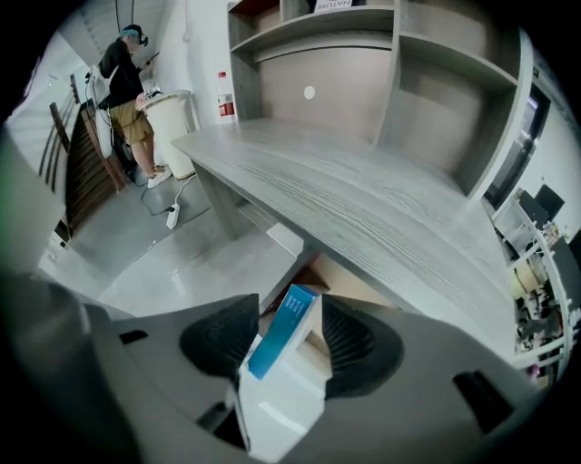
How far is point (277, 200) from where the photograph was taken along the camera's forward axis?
0.122 metres

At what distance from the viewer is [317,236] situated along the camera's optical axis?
0.096 metres

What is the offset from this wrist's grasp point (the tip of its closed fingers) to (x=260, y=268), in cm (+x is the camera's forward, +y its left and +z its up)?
(72.7, 18.3, -18.9)

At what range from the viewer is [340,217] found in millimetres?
108

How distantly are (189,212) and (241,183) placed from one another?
0.835 metres

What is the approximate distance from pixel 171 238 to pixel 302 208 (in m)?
0.881

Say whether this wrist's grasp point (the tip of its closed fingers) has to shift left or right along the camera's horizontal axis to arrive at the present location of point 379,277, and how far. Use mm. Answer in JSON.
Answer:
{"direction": "right", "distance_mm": 63}

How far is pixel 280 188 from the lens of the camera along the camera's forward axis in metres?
0.134

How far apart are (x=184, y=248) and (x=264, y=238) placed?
0.555 meters

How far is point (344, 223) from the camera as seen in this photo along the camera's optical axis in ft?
0.338

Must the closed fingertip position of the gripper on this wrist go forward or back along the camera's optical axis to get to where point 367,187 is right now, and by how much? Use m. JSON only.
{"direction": "forward", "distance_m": 0.031}

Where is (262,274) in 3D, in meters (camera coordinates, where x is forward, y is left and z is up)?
(0.812, 0.169, -0.270)

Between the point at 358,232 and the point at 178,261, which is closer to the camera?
the point at 358,232

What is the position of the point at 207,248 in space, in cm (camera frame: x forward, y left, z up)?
(90.0, 60.1, -13.3)

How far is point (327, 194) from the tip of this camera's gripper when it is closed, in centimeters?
10.0

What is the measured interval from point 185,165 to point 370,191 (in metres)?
1.465

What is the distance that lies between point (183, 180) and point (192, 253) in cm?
70.1

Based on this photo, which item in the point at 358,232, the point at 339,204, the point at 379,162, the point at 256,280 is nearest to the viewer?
the point at 358,232

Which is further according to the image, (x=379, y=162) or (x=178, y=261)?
(x=178, y=261)

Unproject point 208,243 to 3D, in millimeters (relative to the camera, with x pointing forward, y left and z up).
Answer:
(883, 580, -91)

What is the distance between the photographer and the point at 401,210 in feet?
0.373

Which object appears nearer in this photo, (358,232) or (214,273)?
(358,232)

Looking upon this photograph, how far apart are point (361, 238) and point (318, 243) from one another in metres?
0.033

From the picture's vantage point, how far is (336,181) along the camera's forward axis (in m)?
0.142

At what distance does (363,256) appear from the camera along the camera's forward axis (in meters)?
0.085

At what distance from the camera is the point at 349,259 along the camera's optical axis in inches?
3.33

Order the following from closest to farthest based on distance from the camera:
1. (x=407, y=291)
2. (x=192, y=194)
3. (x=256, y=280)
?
(x=407, y=291) → (x=256, y=280) → (x=192, y=194)
